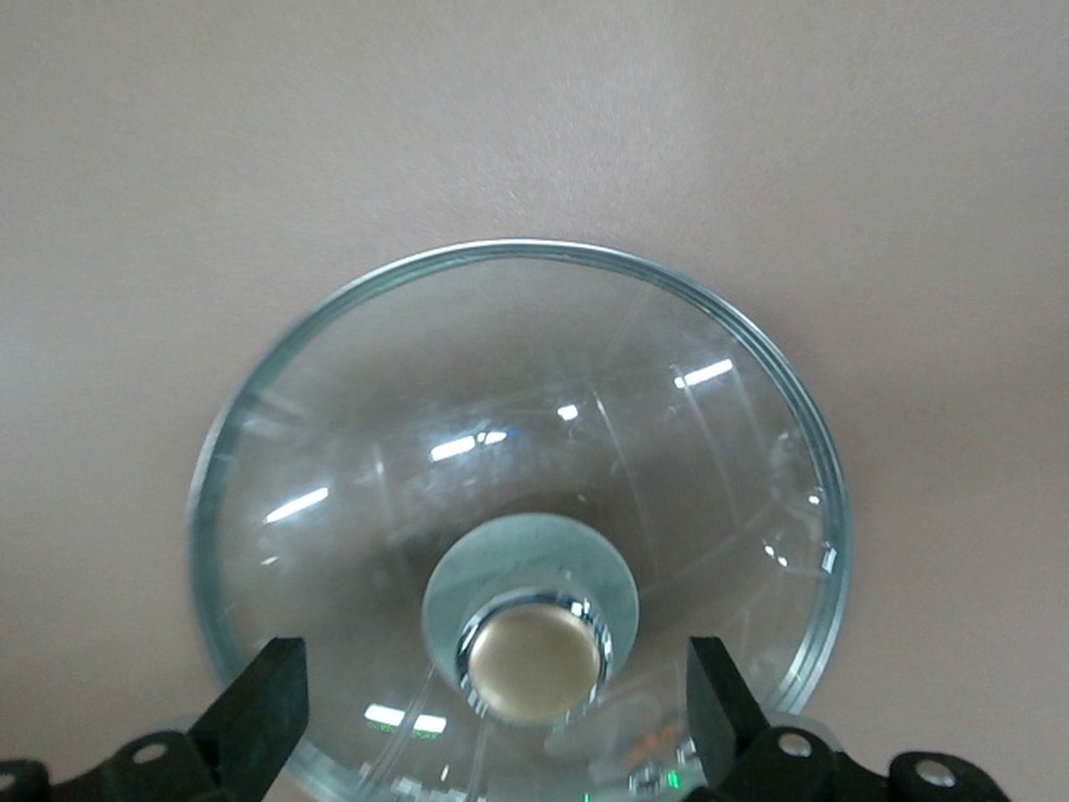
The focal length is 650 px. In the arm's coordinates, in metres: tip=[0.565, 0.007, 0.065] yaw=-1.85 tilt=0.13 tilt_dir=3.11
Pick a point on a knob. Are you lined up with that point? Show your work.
Knob: at (535, 662)
Going straight down, the gripper lands at: (500, 626)
Error right in the picture: about 0.009 m
Error up in the picture: about -0.011 m
Picture right, in the arm's axes = (cos(yaw), sin(yaw)) = (cos(-1.85), sin(-1.85)) = (-0.276, -0.961)
Picture up, in the arm's axes = (-sin(yaw), cos(yaw)) = (0.961, -0.276)
Move = error right * picture right + error up * picture up = 0.009 * (-0.276, -0.961) + (-0.011) * (0.961, -0.276) = (-0.013, -0.006) m
New position = tip + move = (0.565, 0.007) + (-0.013, -0.006) = (0.552, 0.001) m
Distance to move = sqrt((-0.013)^2 + (-0.006)^2) = 0.014 m
Lined up (within 0.02 m)? 0.014 < 0.02, so yes
